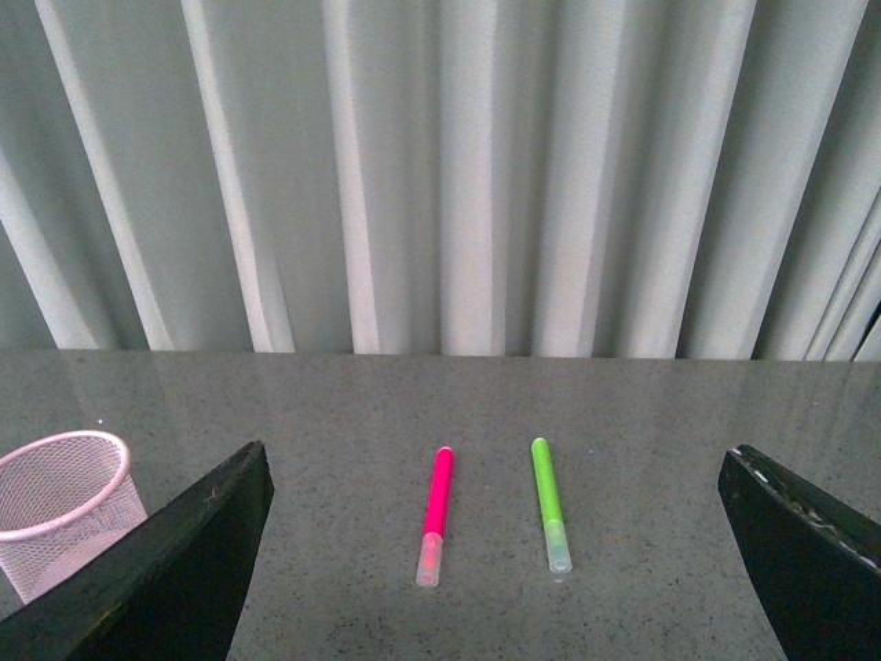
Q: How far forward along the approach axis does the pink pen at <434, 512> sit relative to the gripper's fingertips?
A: 22 cm
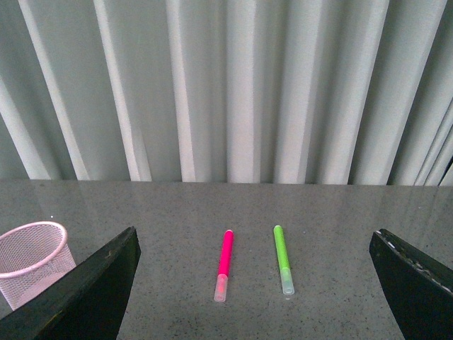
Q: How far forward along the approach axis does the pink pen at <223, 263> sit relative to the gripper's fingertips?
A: 22 cm
